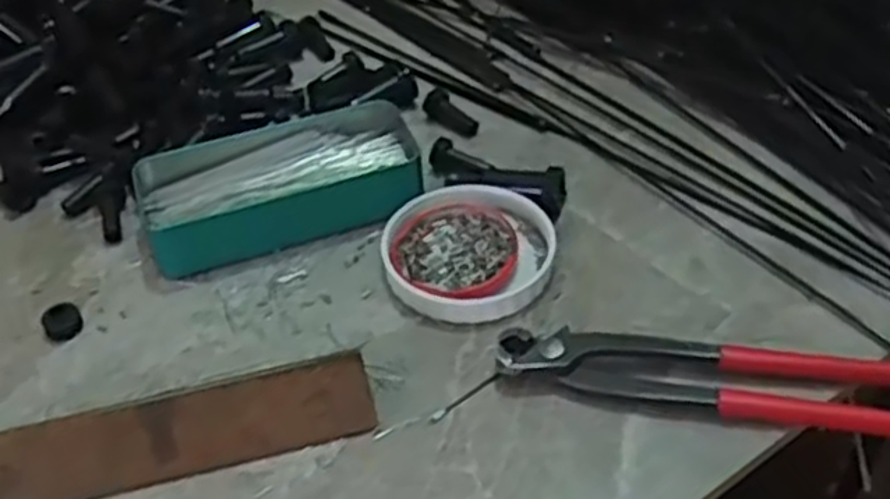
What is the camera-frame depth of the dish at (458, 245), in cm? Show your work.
Edge pixels: (379, 246), (557, 246)
True span parallel to the image plane ≈ 9.4 cm
Span in pixels = 557 − 379 = 178 px
Focal length ≈ 940 px
Distance = focal length × true span / span in pixels = 940 × 9.4 / 178 = 49.6 cm
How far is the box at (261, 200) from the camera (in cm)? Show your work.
Edge pixels: (141, 223), (419, 146)
True span parallel to the image plane ≈ 16.2 cm
Span in pixels = √((419 − 141)² + (223 − 146)²) = 288 px
Distance = focal length × true span / span in pixels = 940 × 16.2 / 288 = 52.9 cm
